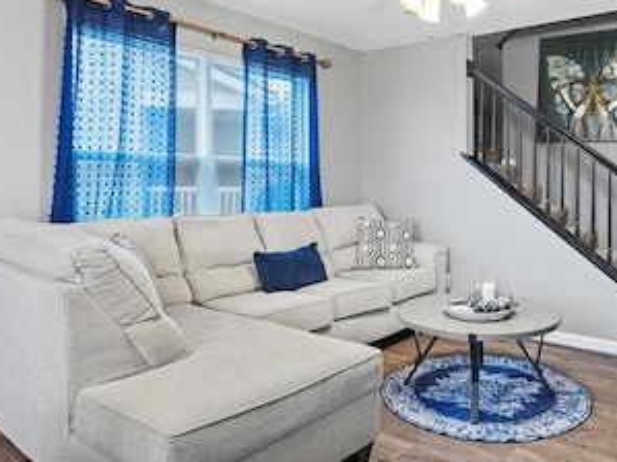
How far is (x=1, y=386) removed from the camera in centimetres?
259

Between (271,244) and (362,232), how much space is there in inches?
33.3

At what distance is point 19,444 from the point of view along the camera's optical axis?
245 centimetres

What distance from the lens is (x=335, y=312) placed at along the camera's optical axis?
3.50 m

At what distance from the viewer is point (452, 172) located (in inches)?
176

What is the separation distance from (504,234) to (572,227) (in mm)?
767

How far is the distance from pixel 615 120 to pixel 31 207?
4.44 meters

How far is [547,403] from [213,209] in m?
2.61

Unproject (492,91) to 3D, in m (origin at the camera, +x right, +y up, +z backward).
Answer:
(1.64, 1.24, -4.63)

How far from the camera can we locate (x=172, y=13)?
376 centimetres

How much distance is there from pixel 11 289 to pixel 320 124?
295cm

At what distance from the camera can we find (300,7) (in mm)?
3932

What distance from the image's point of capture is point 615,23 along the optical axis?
4428 mm

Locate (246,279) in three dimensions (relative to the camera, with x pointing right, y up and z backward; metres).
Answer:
(-0.37, -0.31, -3.72)

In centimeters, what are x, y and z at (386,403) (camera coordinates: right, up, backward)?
(44, -92, -298)

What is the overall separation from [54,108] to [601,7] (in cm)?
355

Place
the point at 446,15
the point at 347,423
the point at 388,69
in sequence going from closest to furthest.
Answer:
the point at 347,423
the point at 446,15
the point at 388,69

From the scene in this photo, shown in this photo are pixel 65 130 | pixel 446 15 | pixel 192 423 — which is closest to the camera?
pixel 192 423

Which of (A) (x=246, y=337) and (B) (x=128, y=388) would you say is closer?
(B) (x=128, y=388)

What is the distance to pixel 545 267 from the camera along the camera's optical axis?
12.9ft

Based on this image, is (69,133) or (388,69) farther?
(388,69)

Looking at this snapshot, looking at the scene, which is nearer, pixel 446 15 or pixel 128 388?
pixel 128 388

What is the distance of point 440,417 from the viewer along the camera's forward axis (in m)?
2.73
